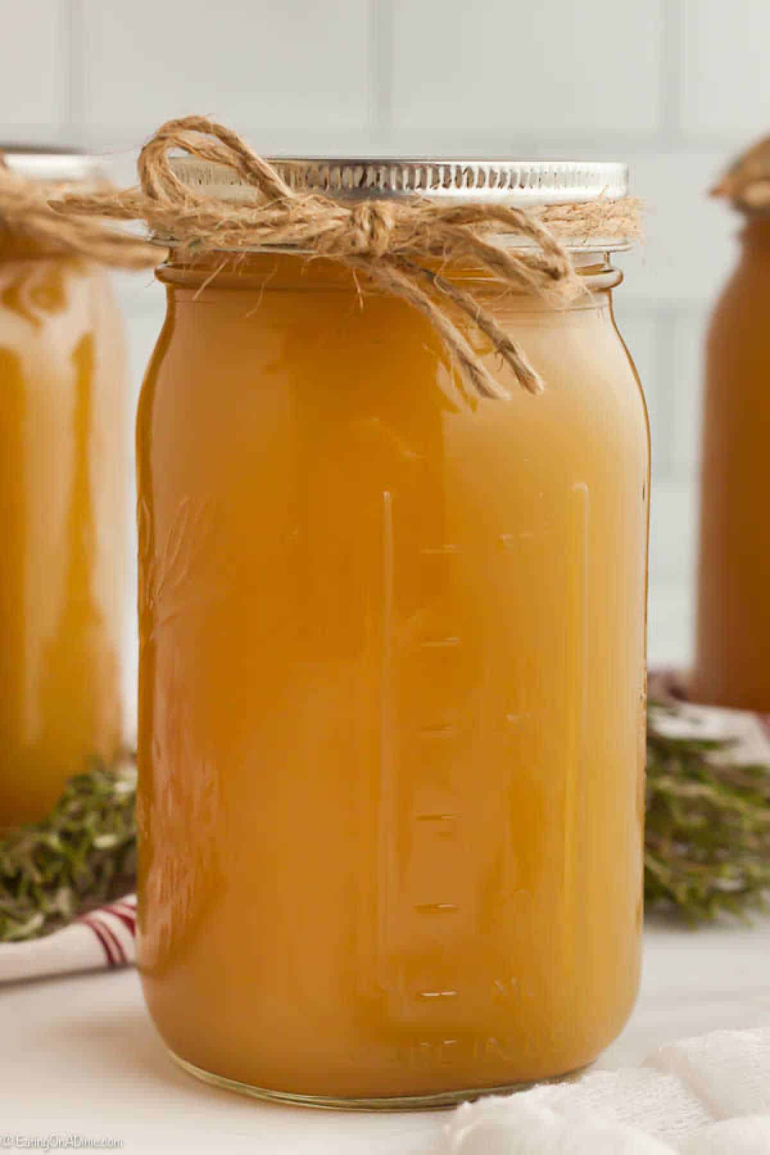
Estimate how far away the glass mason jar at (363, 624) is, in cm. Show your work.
Opposite edges: (345, 267), (345, 1105)
True size ≈ 14.8 cm
Apparent size = 1105 - 267 = 838 px
Focal length ≈ 3200 px
Depth = focal length × true size / apparent size = 3200 × 14.8 / 838 = 56.5 cm
